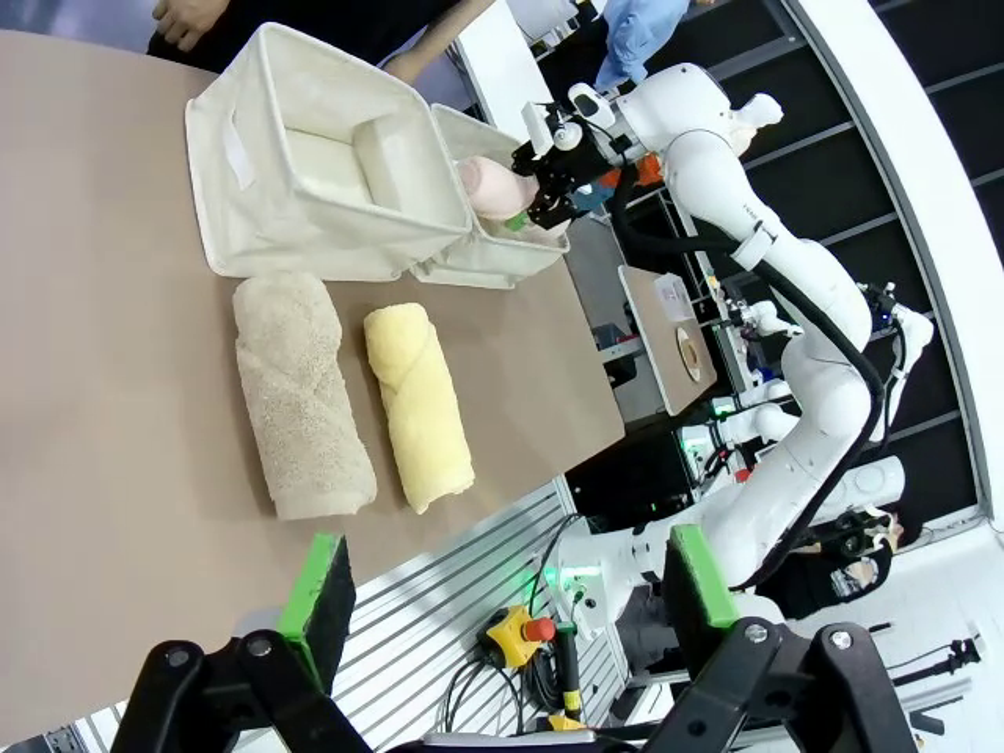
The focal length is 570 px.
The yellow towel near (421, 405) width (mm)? 76 mm
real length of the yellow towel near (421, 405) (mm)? 205 mm
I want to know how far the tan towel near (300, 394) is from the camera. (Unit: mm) 428 mm
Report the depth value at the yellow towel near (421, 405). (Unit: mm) 580 mm
